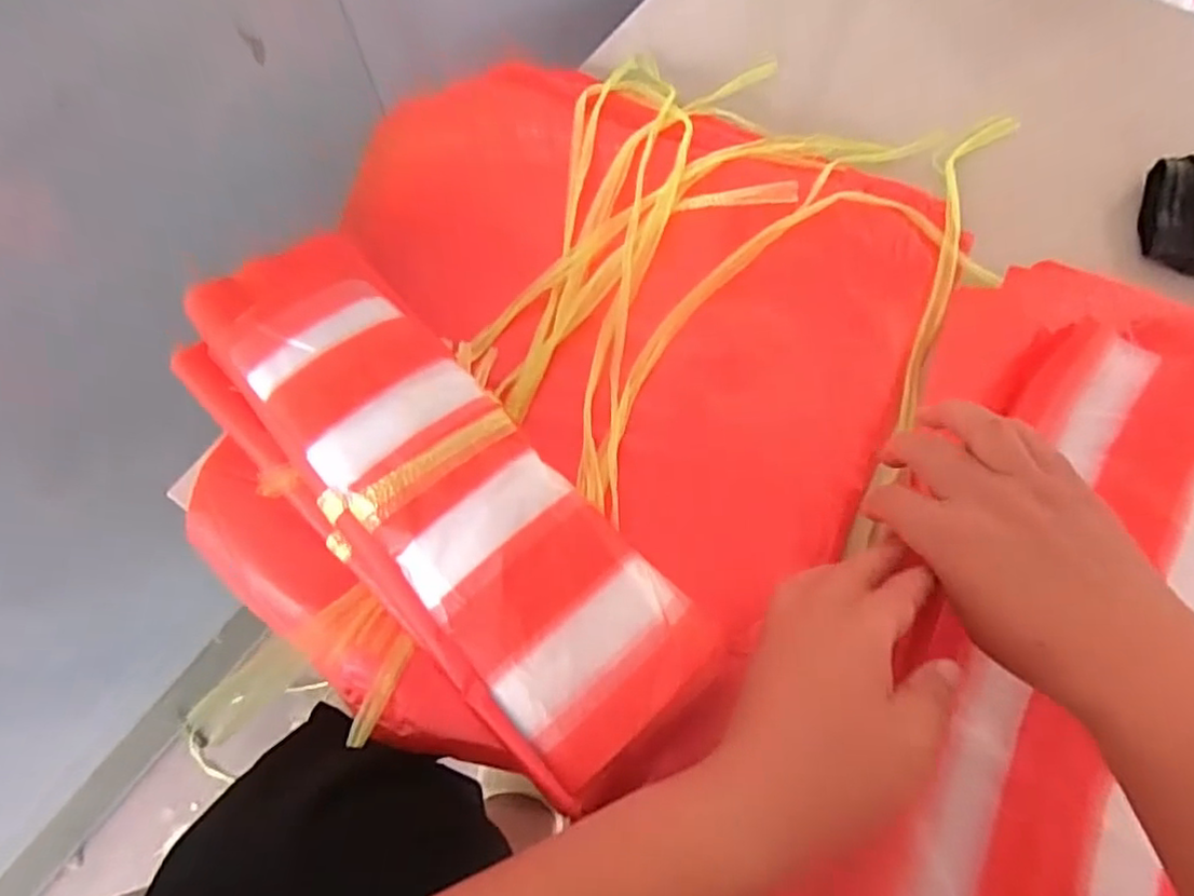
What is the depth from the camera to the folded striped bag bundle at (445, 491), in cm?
37.4
